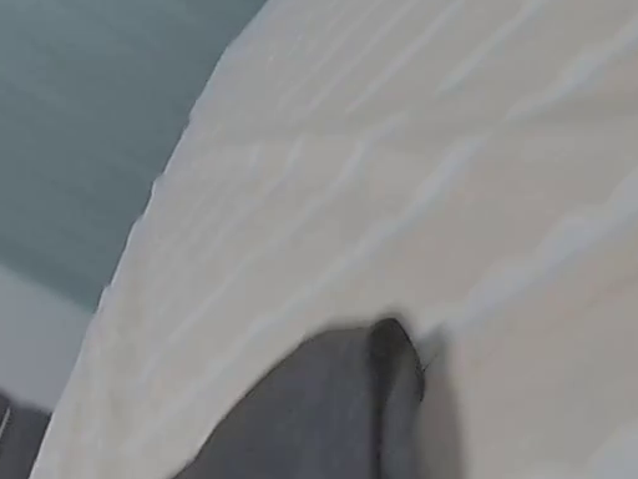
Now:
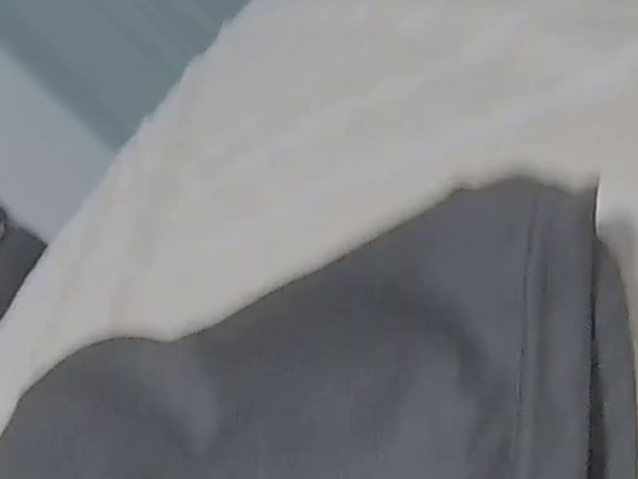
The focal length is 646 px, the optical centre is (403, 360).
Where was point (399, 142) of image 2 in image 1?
[292, 285]
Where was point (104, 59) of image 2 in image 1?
[62, 232]
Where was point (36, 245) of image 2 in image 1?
[40, 423]
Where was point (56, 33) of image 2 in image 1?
[11, 219]
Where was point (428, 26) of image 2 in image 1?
[305, 161]
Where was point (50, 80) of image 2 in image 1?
[17, 264]
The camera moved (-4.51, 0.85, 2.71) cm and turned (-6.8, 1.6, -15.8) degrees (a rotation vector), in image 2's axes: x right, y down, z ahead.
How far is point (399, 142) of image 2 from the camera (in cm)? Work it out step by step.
In image 1: (292, 285)
Lens distortion: small
With the camera's turn undone = (292, 285) rotated by (6.8, -1.6, 15.8) degrees = (307, 175)
Shift in x = 307 - 399 = -92 px
Pixels from centre = 307 - 403 = -96 px
Depth = (focal length * move right - pixels from centre * move ahead) / shift = (646 * (-4.51) - (-96) * 2.71) / (-92) = (-2913.46 - (-260.16)) / (-92) = -2653.3 / (-92) = 28.8 cm
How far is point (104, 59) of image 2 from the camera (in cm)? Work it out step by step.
In image 1: (62, 232)
Lens distortion: too large to triangulate
Depth: about 190.2 cm
